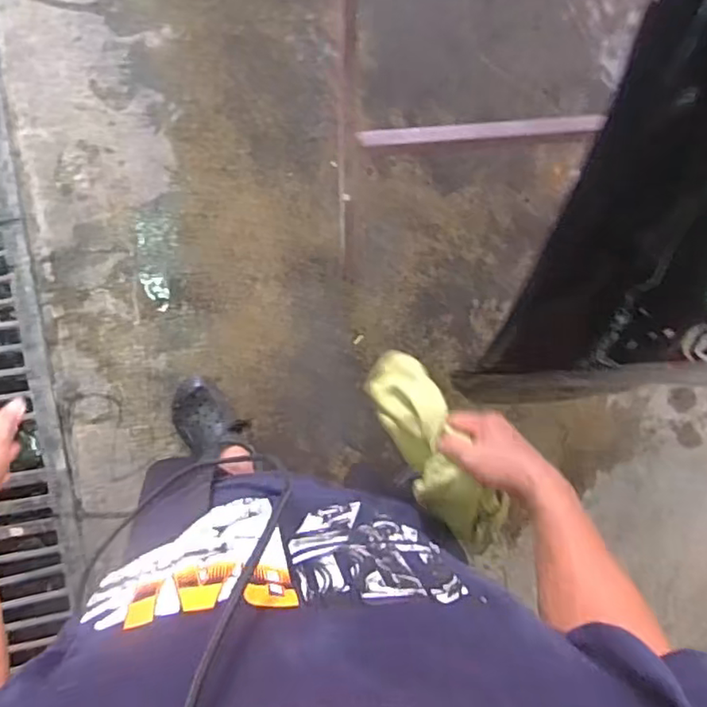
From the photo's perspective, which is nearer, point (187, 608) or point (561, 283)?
point (187, 608)

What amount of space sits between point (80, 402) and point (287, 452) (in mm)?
462

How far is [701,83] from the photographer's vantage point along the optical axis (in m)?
0.535

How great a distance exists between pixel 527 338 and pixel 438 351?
73.4 cm

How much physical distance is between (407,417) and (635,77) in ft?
1.337

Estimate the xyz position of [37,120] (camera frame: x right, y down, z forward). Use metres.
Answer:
(-0.657, -0.485, 1.293)

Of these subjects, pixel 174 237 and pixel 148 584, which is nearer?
pixel 148 584

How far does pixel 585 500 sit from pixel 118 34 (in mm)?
1507

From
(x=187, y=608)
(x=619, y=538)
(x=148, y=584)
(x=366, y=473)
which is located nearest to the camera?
(x=187, y=608)

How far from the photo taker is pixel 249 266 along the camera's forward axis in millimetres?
1373

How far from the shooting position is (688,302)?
659mm

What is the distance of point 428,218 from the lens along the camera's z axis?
4.722 feet

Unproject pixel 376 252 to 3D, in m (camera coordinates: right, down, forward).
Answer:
(0.053, -0.229, 1.403)

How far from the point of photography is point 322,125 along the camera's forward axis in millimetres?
1367

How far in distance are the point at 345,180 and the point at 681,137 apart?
0.726 metres

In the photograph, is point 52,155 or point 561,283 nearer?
point 561,283

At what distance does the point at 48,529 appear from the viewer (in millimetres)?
1390

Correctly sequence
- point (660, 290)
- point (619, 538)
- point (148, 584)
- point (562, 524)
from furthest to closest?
1. point (619, 538)
2. point (660, 290)
3. point (562, 524)
4. point (148, 584)

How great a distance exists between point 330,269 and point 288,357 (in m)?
0.218

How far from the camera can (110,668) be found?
26.3cm

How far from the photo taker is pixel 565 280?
675 millimetres

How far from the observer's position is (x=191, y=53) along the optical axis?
1312mm

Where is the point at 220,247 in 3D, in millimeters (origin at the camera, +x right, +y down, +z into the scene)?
(-289, -230, 1347)
